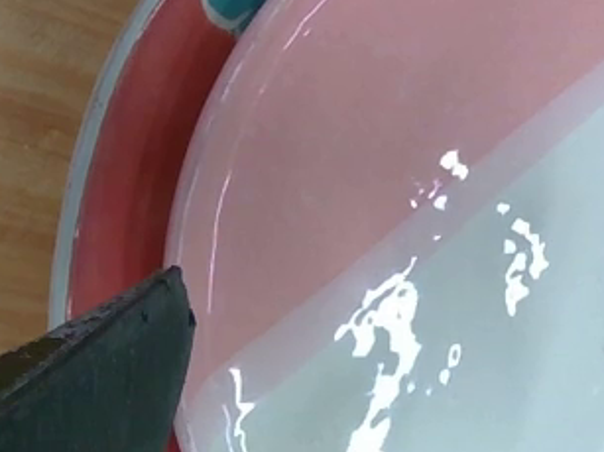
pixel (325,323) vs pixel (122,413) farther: Pixel (325,323).
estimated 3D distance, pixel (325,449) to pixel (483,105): 3 inches.
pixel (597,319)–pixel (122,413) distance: 5 inches.
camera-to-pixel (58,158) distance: 8 inches.
